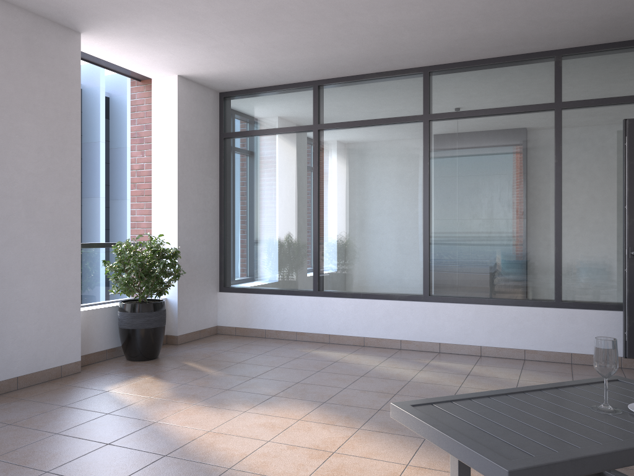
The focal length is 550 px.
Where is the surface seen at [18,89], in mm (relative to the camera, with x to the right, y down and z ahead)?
(-2263, -1126, 4168)

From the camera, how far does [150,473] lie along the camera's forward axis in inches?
106

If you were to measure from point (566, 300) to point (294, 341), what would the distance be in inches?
111

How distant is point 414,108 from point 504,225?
151 centimetres

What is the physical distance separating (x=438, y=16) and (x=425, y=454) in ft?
10.7

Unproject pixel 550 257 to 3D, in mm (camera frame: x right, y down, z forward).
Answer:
(2186, 183, 5150)

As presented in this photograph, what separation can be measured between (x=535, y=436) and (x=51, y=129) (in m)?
4.16

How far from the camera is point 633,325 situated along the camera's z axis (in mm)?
4583

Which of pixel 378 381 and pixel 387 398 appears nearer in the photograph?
pixel 387 398

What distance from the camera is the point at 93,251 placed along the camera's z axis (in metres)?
5.28

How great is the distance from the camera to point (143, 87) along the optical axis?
6.09 m

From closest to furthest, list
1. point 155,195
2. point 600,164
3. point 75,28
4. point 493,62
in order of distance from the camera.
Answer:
point 75,28 < point 600,164 < point 493,62 < point 155,195

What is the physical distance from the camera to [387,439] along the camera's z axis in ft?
10.3

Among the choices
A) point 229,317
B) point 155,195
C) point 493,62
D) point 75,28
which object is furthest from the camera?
point 229,317

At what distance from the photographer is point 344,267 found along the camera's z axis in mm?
5988

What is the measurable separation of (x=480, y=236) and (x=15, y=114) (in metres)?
4.18

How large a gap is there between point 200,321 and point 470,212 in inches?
126

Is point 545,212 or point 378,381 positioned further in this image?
point 545,212

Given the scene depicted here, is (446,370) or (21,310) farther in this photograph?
(446,370)

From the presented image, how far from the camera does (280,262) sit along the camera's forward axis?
6.31 meters

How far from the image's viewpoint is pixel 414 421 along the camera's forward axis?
208 cm

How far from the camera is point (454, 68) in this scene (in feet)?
18.0

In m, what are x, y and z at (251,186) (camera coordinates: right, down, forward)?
(-0.78, -0.61, 6.47)
